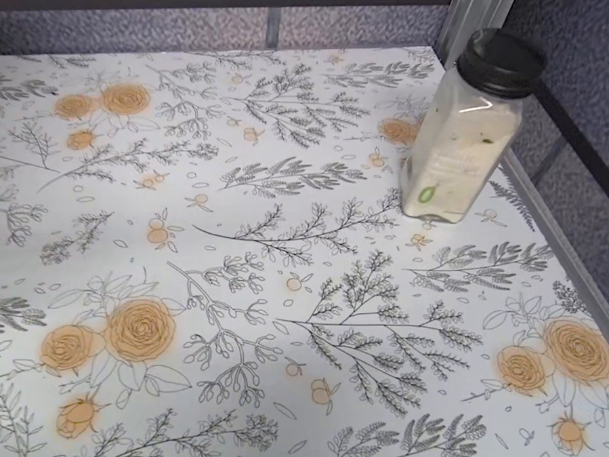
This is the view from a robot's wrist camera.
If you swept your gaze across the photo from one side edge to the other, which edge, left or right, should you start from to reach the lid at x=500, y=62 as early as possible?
right
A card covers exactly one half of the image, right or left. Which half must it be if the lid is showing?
left
